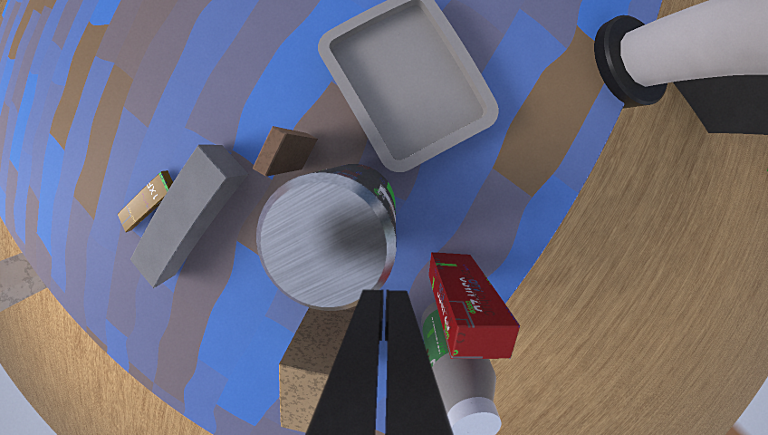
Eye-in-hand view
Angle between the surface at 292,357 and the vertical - 0 degrees
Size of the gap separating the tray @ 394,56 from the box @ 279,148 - 0.036 meters
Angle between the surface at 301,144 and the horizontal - 90 degrees
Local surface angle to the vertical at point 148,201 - 90 degrees
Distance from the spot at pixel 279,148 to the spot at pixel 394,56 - 0.119 meters
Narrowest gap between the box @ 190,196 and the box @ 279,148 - 0.041 meters
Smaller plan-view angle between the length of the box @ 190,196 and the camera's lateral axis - 45 degrees
